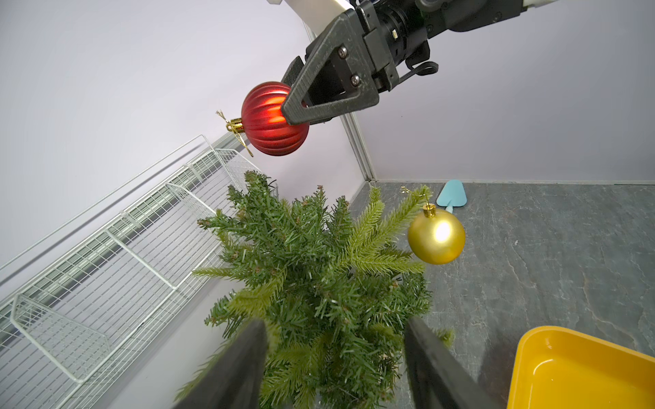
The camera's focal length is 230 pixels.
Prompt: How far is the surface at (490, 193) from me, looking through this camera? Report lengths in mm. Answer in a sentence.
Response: It's 597 millimeters away.

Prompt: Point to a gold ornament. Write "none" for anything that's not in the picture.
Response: (436, 237)

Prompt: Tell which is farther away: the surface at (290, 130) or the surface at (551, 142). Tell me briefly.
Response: Farther: the surface at (551, 142)

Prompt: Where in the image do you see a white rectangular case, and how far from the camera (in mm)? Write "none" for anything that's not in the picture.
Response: none

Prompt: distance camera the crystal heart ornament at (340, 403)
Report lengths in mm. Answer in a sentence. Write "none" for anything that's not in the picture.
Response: none

